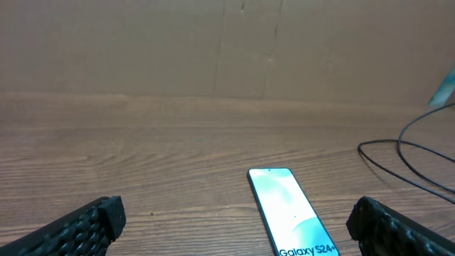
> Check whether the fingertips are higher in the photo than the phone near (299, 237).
yes
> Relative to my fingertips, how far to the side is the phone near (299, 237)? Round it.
right 9 centimeters
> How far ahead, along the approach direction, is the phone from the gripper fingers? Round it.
12 centimeters
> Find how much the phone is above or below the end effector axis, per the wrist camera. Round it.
down 17 centimeters
